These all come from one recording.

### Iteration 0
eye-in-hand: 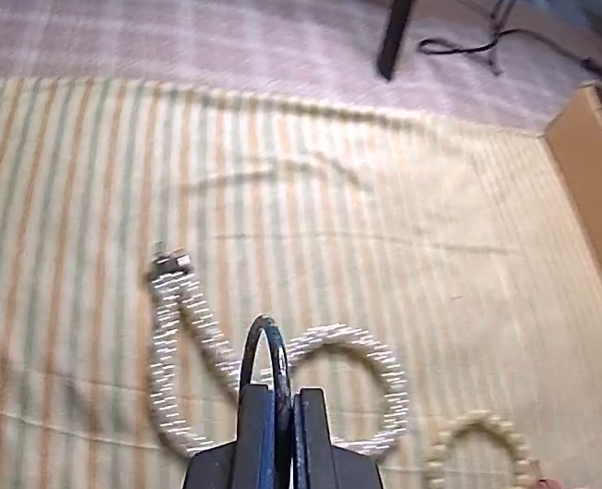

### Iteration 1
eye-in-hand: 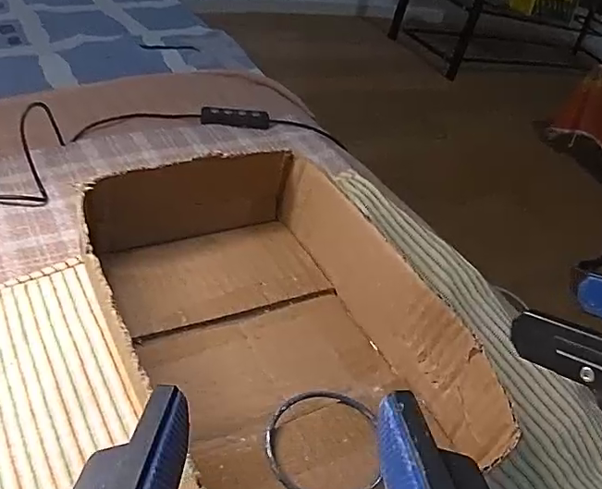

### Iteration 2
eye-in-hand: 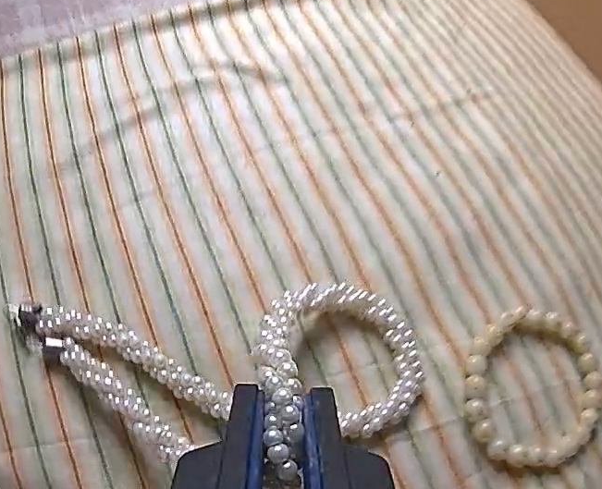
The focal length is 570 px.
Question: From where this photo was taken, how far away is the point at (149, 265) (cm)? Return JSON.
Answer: {"value_cm": 19.0}

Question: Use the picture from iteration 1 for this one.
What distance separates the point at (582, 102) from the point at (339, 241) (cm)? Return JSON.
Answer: {"value_cm": 141.0}

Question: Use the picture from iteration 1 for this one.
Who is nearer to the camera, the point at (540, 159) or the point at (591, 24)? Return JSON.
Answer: {"value": "point at (540, 159)"}

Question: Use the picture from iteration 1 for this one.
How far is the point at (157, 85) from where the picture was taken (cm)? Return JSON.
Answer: {"value_cm": 59.2}

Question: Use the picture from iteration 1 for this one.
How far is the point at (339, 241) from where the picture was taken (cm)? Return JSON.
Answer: {"value_cm": 39.3}

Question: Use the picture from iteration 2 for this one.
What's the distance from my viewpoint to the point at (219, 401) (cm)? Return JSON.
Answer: {"value_cm": 16.8}

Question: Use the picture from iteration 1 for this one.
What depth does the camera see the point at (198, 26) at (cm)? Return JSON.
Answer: {"value_cm": 80.4}

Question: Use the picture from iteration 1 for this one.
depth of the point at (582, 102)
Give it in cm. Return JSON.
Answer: {"value_cm": 148.2}

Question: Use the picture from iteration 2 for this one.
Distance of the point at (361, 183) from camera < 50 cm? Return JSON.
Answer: {"value": true}

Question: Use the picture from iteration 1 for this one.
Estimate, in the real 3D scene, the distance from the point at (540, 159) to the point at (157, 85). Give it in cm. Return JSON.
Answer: {"value_cm": 124.1}

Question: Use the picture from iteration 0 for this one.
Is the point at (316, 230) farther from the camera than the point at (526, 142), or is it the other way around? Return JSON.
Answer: {"value": "point at (526, 142)"}

